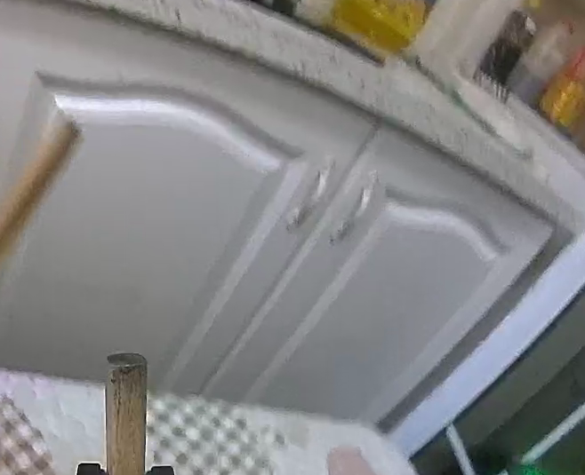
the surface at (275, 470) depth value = 407 mm
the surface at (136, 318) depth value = 730 mm
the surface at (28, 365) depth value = 721 mm
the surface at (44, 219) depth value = 586 mm
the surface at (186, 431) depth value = 388 mm
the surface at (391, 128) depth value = 665 mm
